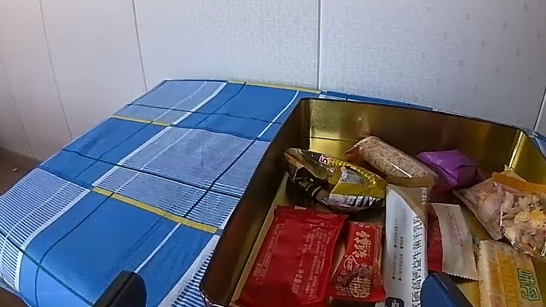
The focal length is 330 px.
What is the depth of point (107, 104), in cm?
79.5
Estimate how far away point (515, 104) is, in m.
0.452
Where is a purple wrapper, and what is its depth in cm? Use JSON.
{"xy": [452, 167], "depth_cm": 30.9}
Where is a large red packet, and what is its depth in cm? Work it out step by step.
Location: (296, 263)
Endpoints: (255, 256), (331, 272)
Size in the image = sqrt((331 - 255)^2 + (272 - 256)^2) = 78 px
Real size: about 5.6 cm
Depth = focal length * real size / size in the image = 330 * 5.6 / 78 = 23.7 cm
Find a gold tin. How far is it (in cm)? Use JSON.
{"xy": [370, 119], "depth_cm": 39.1}
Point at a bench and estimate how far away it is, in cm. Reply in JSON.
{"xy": [113, 209], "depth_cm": 31.2}
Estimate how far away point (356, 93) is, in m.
0.558
